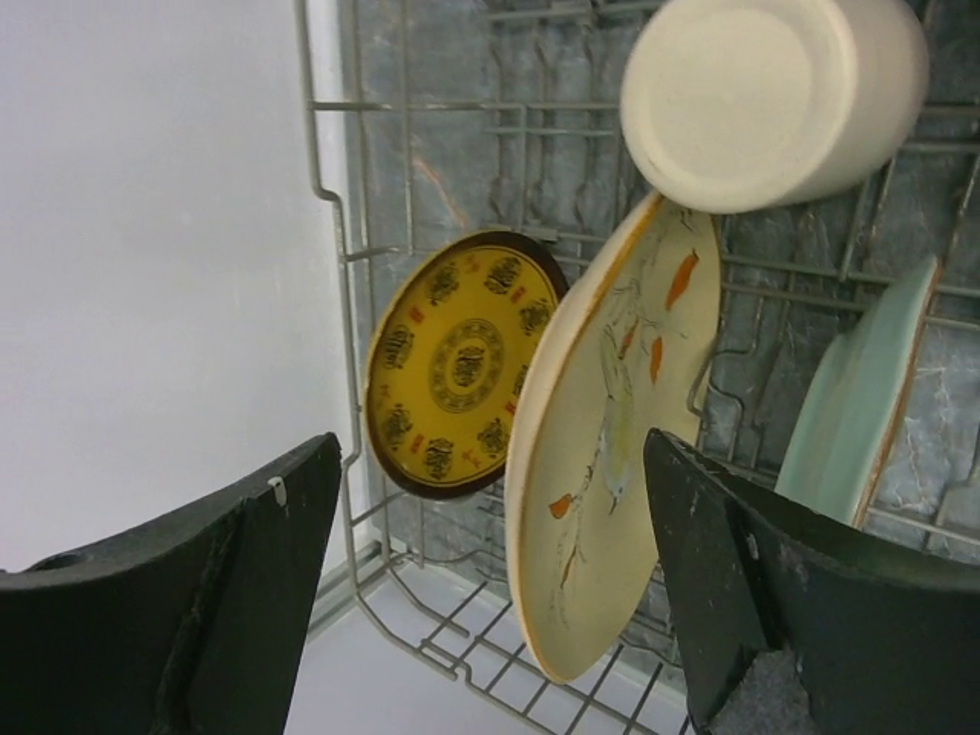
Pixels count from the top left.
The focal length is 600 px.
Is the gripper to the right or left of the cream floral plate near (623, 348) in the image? left
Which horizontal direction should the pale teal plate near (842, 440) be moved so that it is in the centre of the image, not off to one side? left
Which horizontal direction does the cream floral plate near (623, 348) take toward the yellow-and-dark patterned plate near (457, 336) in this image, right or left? left
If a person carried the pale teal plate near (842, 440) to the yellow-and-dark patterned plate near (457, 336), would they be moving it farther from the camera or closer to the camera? farther
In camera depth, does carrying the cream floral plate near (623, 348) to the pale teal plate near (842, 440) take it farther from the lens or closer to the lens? closer
